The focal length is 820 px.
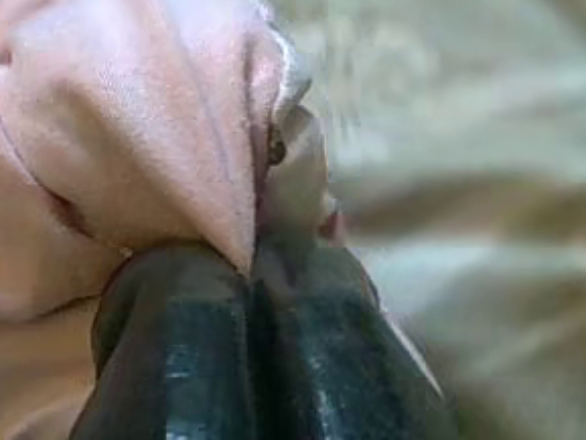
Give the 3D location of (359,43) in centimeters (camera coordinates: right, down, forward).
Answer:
(1.9, -5.2, 24.0)

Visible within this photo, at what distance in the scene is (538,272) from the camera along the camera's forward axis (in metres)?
0.205

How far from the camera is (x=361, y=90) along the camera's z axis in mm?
231

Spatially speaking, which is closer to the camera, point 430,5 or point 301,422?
point 301,422

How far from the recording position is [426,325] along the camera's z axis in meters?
0.197

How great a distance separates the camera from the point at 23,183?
9.9 cm

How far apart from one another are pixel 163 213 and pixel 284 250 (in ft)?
0.049

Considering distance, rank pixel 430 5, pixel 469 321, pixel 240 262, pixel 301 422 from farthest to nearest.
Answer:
pixel 430 5 → pixel 469 321 → pixel 240 262 → pixel 301 422

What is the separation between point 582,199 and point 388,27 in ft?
0.248

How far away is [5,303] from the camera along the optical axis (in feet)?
0.348

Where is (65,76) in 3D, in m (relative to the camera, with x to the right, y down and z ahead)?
(-0.028, -0.018, 0.098)

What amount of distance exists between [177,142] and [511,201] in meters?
0.141

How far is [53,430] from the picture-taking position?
0.111 m

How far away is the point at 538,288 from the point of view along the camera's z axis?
0.666ft

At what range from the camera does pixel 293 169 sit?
102mm

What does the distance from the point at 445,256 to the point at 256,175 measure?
0.116 metres

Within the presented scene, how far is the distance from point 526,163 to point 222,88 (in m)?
0.142

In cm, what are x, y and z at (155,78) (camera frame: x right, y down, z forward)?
(-1.7, -1.7, 9.6)

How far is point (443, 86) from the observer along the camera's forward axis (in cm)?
23.3

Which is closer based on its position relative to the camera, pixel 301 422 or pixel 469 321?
pixel 301 422

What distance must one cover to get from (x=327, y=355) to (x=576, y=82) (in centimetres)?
19.3

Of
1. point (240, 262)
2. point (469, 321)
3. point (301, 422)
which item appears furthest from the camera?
point (469, 321)
